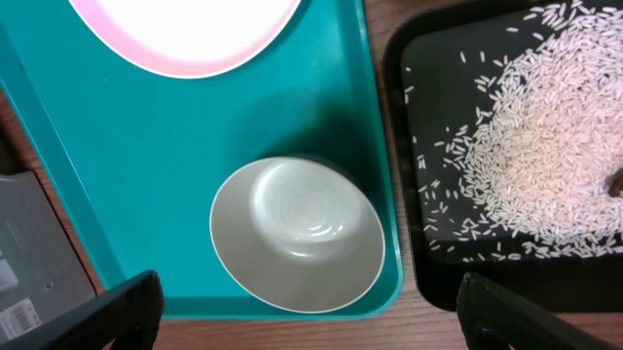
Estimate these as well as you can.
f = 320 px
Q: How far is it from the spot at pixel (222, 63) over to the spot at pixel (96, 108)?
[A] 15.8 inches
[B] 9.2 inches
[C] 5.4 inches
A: [C] 5.4 inches
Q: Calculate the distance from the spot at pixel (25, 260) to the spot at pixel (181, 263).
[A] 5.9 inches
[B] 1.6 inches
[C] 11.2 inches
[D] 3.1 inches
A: [A] 5.9 inches
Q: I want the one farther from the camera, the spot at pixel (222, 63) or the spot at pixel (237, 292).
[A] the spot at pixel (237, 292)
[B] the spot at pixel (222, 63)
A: [A] the spot at pixel (237, 292)
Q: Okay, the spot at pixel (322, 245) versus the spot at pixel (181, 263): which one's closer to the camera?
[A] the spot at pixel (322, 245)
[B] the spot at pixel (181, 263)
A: [A] the spot at pixel (322, 245)
